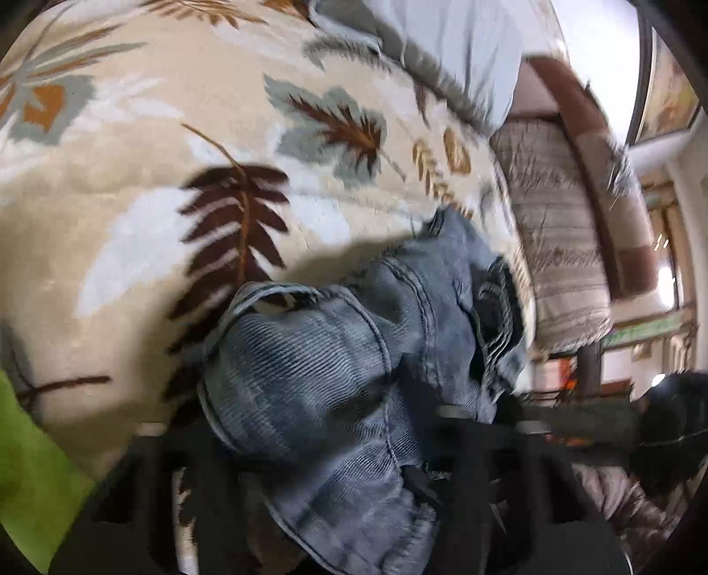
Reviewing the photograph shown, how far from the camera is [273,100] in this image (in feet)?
0.54

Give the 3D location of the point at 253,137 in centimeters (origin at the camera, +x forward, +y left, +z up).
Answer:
(14.6, 5.5, 9.5)

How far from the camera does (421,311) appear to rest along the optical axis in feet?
0.45

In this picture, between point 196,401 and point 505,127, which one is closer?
point 196,401

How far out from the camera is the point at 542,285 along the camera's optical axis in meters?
0.60

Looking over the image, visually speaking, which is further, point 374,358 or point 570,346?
point 570,346

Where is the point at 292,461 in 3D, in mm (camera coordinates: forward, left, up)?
(78, 16, -59)

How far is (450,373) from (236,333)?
11.5cm

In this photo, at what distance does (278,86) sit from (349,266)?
0.521 feet

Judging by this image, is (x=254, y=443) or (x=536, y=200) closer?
(x=254, y=443)

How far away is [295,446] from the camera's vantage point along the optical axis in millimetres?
80

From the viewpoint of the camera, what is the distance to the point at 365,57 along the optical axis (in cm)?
29.1

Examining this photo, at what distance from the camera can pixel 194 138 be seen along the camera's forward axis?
0.387ft

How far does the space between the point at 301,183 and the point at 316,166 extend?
0.077 feet

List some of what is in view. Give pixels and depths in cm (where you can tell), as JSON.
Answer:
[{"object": "green cloth", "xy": [27, 465]}, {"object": "grey-blue jeans", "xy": [336, 376], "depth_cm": 9.6}, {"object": "leaf-patterned blanket", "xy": [146, 212], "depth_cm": 9.6}, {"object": "striped cushion", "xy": [562, 248], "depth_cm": 59.1}, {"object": "sofa", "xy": [593, 177]}]

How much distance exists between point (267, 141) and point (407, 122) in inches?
9.87

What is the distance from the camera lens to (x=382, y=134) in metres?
0.26

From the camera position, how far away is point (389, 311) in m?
0.13
